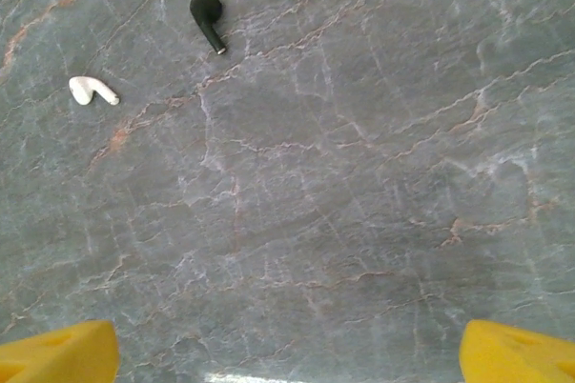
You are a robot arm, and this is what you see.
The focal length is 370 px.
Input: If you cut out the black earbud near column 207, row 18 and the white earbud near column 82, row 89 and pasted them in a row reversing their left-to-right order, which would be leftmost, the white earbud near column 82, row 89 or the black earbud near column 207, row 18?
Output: the black earbud
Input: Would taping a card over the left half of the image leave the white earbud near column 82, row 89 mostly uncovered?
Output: no
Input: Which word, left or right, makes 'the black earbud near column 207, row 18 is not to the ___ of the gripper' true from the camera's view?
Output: right
